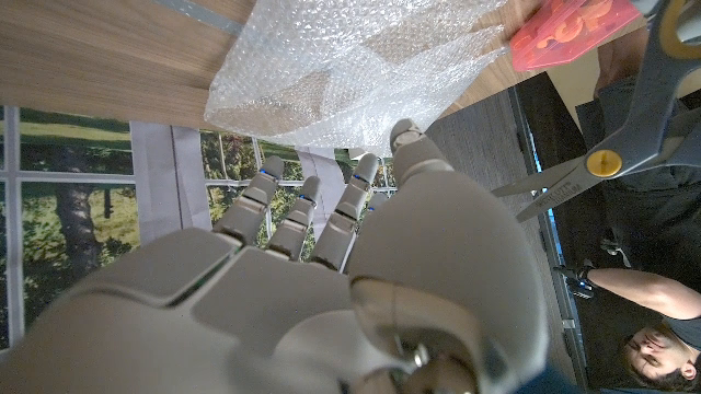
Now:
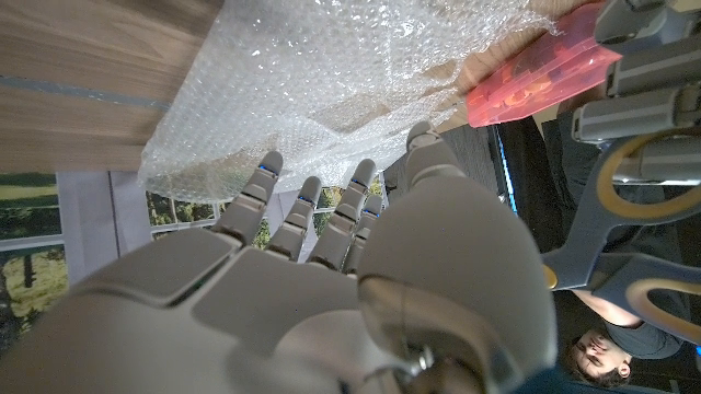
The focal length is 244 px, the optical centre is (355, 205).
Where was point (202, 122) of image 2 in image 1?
[272, 37]
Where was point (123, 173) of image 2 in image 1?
[183, 128]
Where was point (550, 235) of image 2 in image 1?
[589, 228]
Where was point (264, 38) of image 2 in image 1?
out of view
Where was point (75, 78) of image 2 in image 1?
out of view
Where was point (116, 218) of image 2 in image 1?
[177, 167]
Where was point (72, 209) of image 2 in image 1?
[142, 155]
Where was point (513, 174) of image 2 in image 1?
[544, 165]
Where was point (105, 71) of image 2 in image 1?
out of view
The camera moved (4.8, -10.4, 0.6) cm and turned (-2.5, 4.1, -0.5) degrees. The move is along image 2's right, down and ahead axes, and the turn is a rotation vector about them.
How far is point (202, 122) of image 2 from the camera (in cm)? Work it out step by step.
In image 1: (272, 37)
Lens distortion: small, but non-square pixels can throw off triangulation
Estimated depth ≈ 24.6 cm
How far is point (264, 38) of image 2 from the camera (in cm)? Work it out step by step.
In image 1: out of view, so can't triangulate
Estimated depth ≈ 18.1 cm
